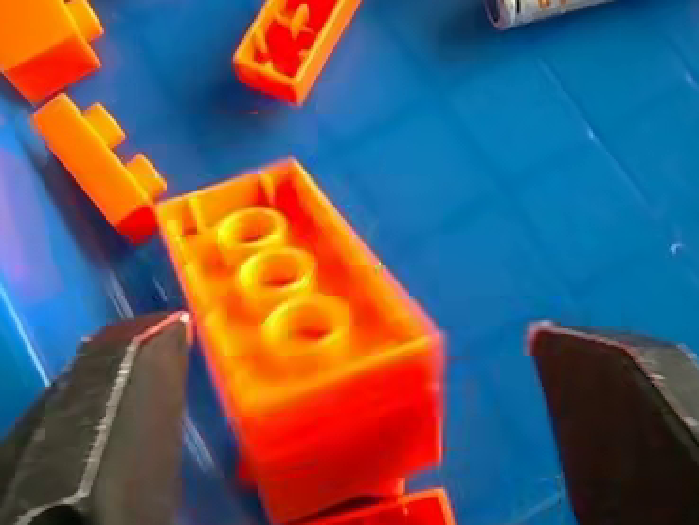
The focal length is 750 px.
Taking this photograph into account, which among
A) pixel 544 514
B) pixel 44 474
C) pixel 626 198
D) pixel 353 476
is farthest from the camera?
pixel 626 198

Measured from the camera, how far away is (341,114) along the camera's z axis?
0.554 ft

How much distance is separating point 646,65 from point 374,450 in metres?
0.113

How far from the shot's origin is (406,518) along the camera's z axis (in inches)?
5.12

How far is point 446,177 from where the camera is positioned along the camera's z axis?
165mm

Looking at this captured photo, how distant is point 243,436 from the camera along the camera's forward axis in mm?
108

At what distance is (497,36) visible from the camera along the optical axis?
6.92 inches

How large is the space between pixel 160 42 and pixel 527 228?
93 mm

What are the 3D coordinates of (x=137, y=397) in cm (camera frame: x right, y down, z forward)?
(-2.3, 1.4, 7.9)

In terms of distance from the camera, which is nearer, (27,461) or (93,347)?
(27,461)

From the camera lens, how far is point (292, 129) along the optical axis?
0.168 metres

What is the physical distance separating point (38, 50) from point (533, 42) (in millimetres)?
109

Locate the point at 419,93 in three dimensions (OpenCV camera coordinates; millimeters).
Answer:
(15, -37, 171)

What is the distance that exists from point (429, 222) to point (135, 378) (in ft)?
0.303

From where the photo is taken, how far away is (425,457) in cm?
12.7

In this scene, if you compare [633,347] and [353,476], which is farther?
[353,476]

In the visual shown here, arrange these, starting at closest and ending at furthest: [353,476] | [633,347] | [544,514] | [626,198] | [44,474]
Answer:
[44,474] → [633,347] → [353,476] → [544,514] → [626,198]

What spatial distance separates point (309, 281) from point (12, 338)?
0.148ft

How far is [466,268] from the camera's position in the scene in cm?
15.8

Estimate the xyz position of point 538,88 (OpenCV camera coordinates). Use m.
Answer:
(0.042, -0.038, 0.172)

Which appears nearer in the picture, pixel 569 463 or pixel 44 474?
pixel 44 474

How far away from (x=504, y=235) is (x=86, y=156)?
3.48 inches

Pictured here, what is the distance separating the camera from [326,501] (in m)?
0.125
